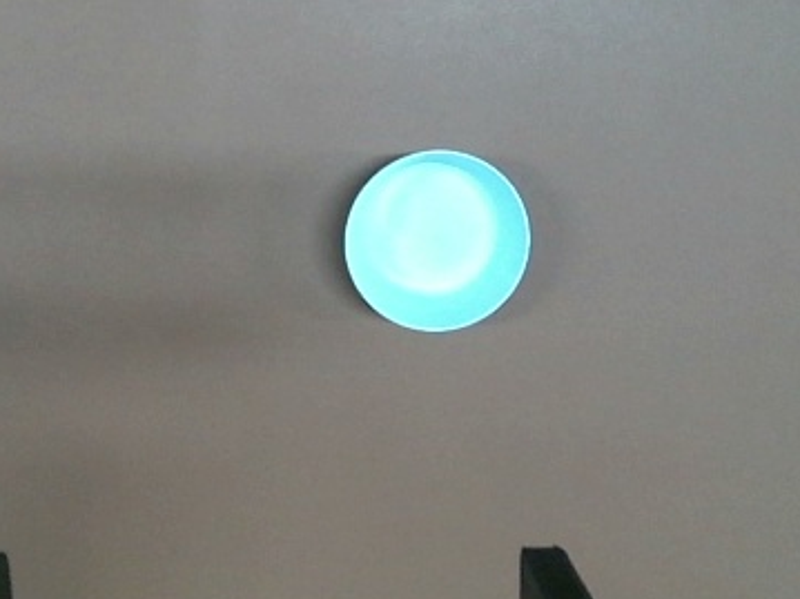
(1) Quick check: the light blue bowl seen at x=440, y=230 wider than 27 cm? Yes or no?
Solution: no
